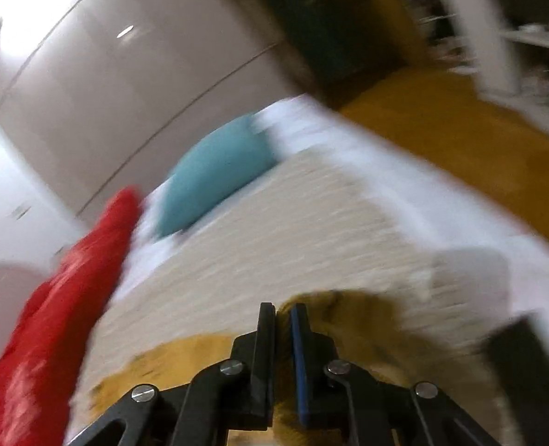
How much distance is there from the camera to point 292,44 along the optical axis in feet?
7.759

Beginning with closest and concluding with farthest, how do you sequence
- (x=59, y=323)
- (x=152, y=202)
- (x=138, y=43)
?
(x=59, y=323)
(x=152, y=202)
(x=138, y=43)

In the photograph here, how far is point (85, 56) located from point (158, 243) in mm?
1768

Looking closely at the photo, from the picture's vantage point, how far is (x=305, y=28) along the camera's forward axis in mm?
2414

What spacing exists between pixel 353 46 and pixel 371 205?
9.614ft

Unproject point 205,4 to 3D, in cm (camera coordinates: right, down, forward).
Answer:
(-48.7, -154.5, 153.9)

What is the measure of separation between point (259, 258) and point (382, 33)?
2.610 meters

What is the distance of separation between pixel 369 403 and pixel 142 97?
2.211 m

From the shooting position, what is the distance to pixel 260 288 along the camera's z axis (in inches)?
17.65

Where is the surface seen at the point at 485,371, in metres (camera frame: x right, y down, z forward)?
(0.196, 0.135, 0.183)

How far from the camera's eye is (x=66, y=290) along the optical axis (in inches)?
29.01

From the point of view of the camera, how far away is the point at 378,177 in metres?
0.454

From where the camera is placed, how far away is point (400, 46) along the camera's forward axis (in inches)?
78.37

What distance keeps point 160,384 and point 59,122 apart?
2.247 m

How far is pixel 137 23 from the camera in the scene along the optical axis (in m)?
1.491

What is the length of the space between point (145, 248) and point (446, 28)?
223.4 centimetres

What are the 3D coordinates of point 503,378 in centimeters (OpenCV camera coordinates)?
(20.9, 13.9, 16.7)

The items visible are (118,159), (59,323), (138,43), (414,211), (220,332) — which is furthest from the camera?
(118,159)

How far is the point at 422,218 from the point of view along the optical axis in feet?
1.137

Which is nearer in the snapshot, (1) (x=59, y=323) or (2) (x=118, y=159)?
(1) (x=59, y=323)

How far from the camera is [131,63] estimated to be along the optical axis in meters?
1.637

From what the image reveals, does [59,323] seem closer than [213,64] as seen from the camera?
Yes

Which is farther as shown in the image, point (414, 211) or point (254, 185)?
point (254, 185)
